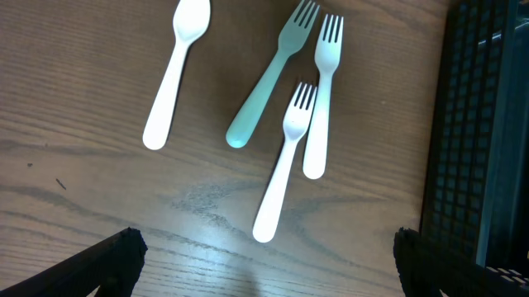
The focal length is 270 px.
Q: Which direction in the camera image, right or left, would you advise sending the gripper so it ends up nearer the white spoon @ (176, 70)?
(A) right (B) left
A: (B) left
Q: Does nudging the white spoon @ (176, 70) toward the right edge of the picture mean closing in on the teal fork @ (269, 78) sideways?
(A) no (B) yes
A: (B) yes
